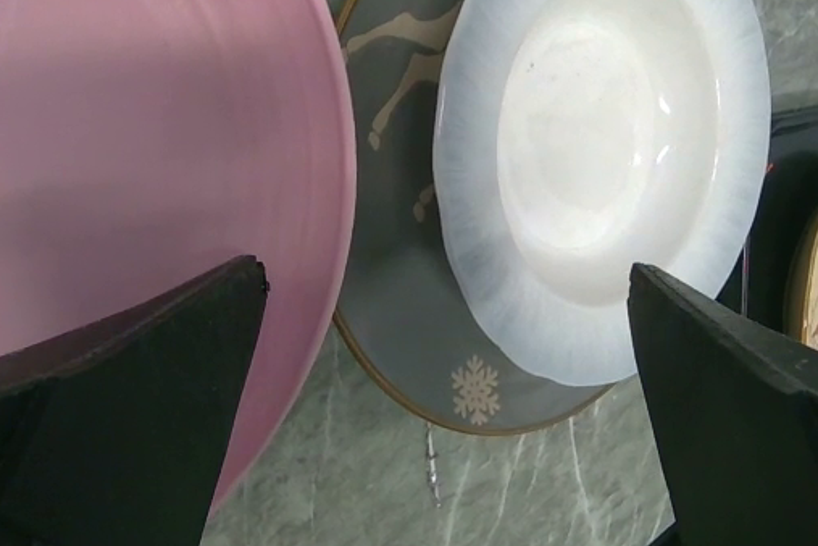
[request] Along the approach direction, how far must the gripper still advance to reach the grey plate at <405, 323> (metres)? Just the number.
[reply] 0.024
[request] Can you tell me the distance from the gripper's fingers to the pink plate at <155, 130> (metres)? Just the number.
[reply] 0.080
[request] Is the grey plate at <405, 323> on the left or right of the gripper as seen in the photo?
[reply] left
